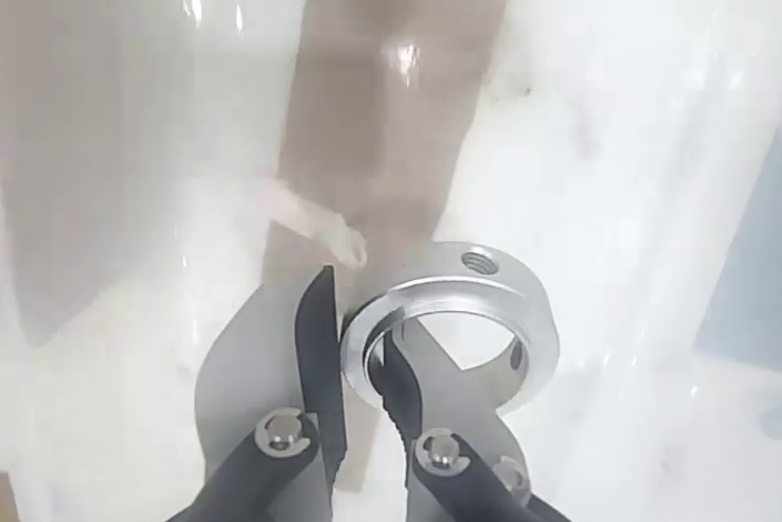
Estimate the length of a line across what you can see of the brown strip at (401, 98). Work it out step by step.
Real span ≈ 6.2 cm
Endpoints: (295, 70), (472, 117)
Span in pixels = √((472 − 295)² + (117 − 70)²) = 183 px
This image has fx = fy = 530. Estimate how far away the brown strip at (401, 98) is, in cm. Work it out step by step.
Depth = focal length × real span ÷ span in pixels = 530 × 6.2 ÷ 183 = 18.0 cm
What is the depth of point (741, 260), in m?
0.195
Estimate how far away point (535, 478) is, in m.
0.240
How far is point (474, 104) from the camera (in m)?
0.179
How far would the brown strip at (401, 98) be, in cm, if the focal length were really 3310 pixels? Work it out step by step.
Depth = focal length × real span ÷ span in pixels = 3310 × 6.2 ÷ 183 = 112.1 cm
